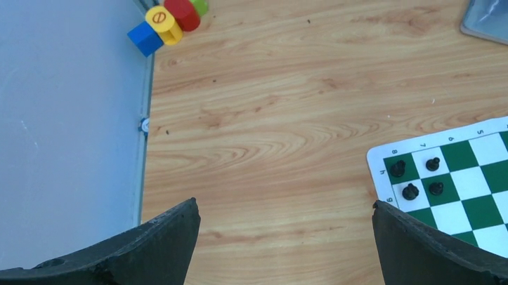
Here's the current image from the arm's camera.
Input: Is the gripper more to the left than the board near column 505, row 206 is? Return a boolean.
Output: True
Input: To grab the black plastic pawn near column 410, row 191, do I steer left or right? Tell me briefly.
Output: My answer: right.
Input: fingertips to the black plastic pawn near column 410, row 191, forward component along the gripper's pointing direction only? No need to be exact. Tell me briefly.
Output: Close to 13 centimeters.
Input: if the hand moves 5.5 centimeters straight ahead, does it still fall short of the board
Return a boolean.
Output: True
